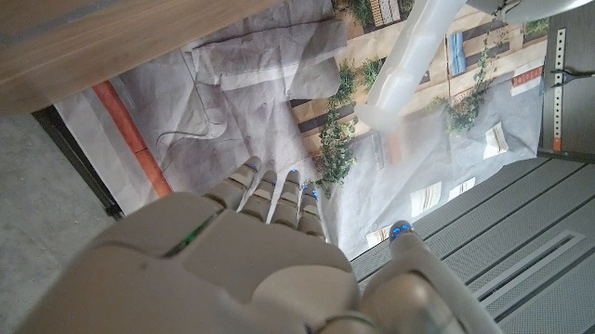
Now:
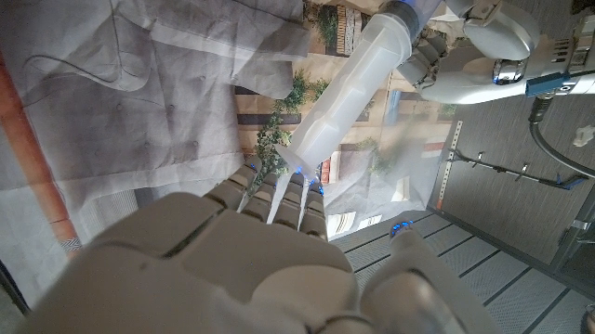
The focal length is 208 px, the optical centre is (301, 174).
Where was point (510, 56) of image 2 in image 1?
out of view
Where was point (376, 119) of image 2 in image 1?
[439, 74]
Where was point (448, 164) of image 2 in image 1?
[557, 90]
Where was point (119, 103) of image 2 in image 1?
[213, 148]
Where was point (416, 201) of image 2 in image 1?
[519, 150]
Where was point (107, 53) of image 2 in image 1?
[198, 114]
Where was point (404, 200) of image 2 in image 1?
[502, 153]
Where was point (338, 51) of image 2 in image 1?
[377, 24]
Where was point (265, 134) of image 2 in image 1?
[326, 132]
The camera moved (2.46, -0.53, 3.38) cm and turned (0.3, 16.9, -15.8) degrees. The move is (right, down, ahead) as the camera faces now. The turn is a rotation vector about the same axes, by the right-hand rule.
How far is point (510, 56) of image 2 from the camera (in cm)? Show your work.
Match in image 1: out of view, so can't triangulate
Depth ≈ 19.5 cm
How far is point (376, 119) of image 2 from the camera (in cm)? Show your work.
Match in image 1: (439, 74)
Lens distortion: small, but non-square pixels can throw off triangulation
Depth ≈ 77.7 cm
